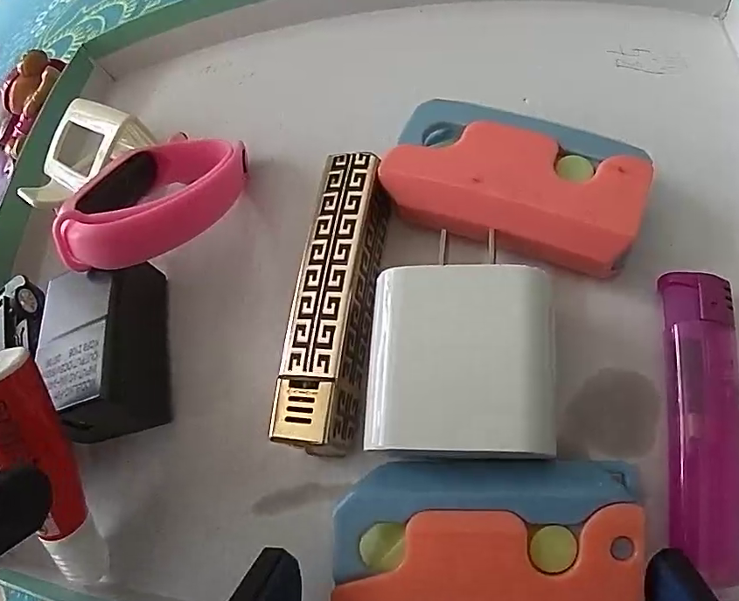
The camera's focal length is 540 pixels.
Could you work out the distance between the point at 507,284 and the point at 575,181 in centimeters? Answer in JSON.
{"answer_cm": 3.7}
What's the depth of the point at 480,362 in this frame in centimeters? Answer in JSON.
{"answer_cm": 11.0}
Is it the case that the point at 507,284 is closer to the camera than the point at 219,337? Answer in JSON.
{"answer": true}
camera to the point at 575,181 distance pls
In centimeters, please. Answer in JSON.
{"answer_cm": 12.8}
